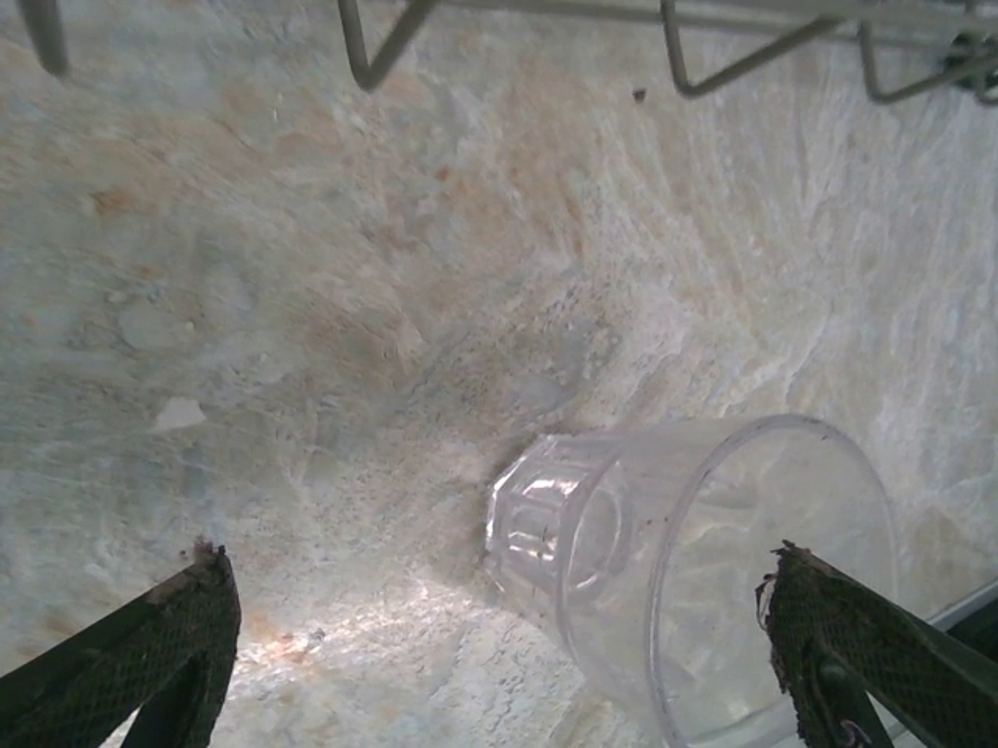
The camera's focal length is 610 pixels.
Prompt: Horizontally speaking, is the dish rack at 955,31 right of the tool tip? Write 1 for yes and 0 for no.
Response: 1

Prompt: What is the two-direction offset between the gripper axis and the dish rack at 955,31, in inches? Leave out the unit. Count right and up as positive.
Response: 9.7, 3.5

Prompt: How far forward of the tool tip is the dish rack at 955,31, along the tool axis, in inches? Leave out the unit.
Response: 12.3

